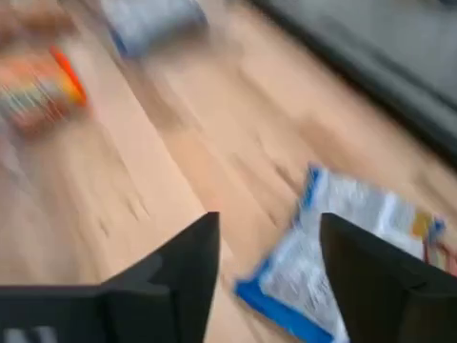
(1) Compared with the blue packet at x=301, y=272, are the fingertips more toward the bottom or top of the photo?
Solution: The fingertips are nearer the top of the photo than the blue packet at x=301, y=272.
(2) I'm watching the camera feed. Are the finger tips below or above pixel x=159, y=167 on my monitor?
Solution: The finger tips appear below pixel x=159, y=167 in the camera image.
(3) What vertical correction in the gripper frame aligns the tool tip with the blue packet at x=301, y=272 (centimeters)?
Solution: In the gripper frame, the vertical correction needed to align with the blue packet at x=301, y=272 is 7.0 cm down.
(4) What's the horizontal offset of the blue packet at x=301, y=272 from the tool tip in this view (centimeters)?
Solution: For the blue packet at x=301, y=272: 2.7 cm to the right.
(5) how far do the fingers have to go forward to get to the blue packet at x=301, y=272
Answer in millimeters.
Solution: I'd say 66 mm.
